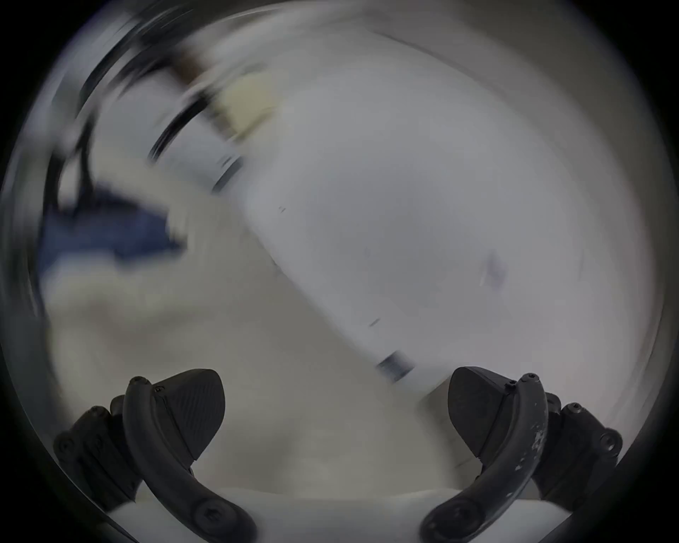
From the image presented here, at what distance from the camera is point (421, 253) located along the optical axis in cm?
110.4

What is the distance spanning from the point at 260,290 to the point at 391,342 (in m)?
0.827

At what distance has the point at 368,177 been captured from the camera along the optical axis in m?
1.141

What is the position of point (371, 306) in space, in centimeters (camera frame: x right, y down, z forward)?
(18.8, 20.7, 118.8)

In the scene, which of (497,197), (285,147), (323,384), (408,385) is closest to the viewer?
(323,384)

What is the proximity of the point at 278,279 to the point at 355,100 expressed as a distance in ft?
4.483

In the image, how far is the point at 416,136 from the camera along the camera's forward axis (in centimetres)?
105.1

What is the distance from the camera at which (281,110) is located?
1.232m

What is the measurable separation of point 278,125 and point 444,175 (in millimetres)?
1263

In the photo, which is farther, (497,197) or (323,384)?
(497,197)

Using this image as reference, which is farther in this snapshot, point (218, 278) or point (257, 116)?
point (257, 116)

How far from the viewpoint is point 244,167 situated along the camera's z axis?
131.4cm

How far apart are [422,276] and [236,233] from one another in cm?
116.8

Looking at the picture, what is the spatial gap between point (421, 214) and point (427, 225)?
72 millimetres

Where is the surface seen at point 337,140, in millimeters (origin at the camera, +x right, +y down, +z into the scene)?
(-18, -882, 1165)

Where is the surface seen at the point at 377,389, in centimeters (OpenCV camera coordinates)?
(14.9, 46.8, 70.5)

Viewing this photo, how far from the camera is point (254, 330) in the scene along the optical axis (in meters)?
0.591

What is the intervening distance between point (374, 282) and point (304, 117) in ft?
4.288

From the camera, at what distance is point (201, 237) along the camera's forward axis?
792mm

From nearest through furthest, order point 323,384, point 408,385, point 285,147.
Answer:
1. point 323,384
2. point 408,385
3. point 285,147

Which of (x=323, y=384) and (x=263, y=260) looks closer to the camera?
(x=323, y=384)

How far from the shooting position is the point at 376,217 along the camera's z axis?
3.774ft

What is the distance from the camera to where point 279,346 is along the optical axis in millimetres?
604
